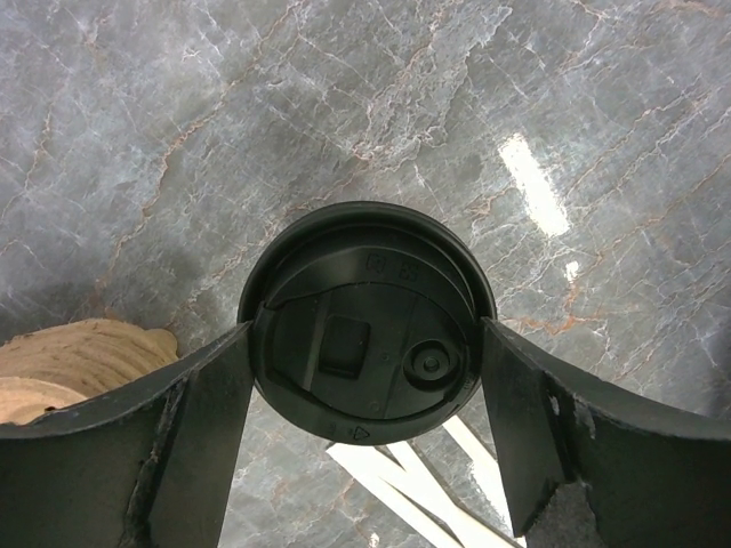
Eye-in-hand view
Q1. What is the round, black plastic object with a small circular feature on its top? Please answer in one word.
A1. Lid

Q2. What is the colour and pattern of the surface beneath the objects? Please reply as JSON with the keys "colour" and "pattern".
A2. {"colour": "grey", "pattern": "marbled"}

Q3. Does the object located at (363, 325) measure less than 0.11 meters from side to side? Format: JSON
A3. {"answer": true}

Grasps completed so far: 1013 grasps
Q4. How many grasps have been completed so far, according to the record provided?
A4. A total of 1013 grasps have been completed so far.

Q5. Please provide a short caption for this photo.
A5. Two dark gripper fingers hold a round black plastic lid above a grey marbled surface.

